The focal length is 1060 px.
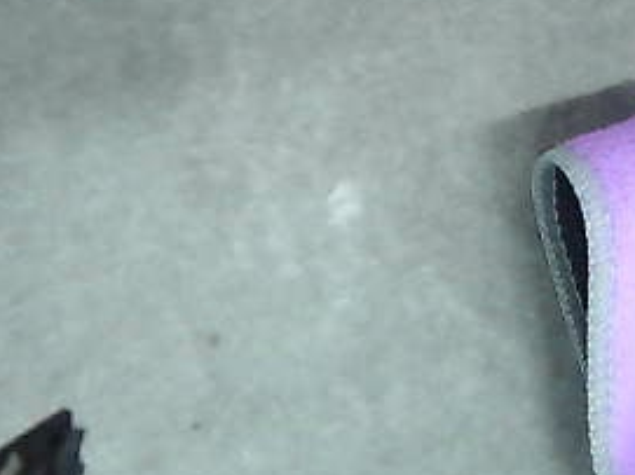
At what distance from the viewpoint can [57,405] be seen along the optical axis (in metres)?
0.240

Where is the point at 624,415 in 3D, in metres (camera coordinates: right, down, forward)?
(0.075, 0.044, 0.258)

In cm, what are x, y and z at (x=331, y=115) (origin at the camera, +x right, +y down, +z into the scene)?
(0.3, -2.9, 25.2)

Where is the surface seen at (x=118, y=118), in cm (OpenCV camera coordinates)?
(-4.4, -2.7, 23.9)

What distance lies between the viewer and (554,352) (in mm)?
274

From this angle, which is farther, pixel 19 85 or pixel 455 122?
pixel 455 122

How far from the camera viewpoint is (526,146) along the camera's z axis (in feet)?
0.878

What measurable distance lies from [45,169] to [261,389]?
0.230 feet

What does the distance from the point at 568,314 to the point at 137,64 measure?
0.124 metres

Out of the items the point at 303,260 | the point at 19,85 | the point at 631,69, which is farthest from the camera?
the point at 631,69

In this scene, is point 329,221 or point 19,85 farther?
point 329,221

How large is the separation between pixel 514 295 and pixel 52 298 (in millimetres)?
112

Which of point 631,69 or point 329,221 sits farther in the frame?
point 631,69

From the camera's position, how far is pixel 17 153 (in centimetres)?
23.3

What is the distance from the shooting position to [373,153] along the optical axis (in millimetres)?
256

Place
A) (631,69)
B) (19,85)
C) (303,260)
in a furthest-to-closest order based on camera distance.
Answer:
(631,69) > (303,260) > (19,85)

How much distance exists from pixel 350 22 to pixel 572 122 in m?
0.065

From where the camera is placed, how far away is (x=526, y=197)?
26.9 centimetres

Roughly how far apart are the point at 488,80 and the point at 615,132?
0.111 ft

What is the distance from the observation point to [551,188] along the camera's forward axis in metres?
0.263

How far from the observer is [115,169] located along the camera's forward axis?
240 millimetres

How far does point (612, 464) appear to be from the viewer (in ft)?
0.854
